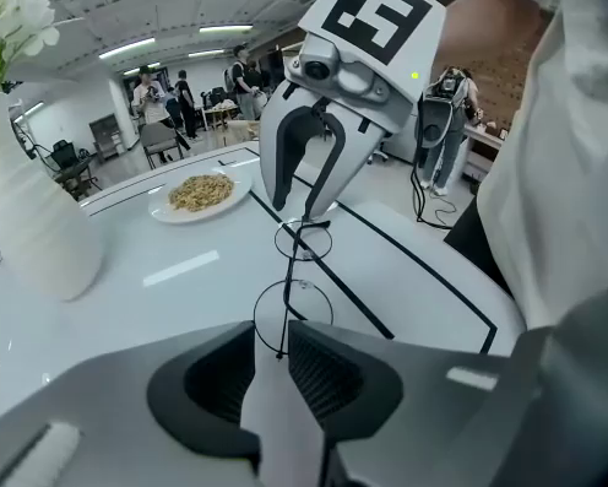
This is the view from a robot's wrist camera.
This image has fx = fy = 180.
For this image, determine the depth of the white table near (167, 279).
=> I'd estimate 0.141m.
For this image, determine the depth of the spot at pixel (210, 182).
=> I'd estimate 0.230m.
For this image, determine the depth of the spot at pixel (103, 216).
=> I'd estimate 0.198m.
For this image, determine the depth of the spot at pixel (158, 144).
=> I'd estimate 1.749m.
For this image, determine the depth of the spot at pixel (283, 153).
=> I'd estimate 0.150m.
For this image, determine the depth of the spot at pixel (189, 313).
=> I'd estimate 0.123m.
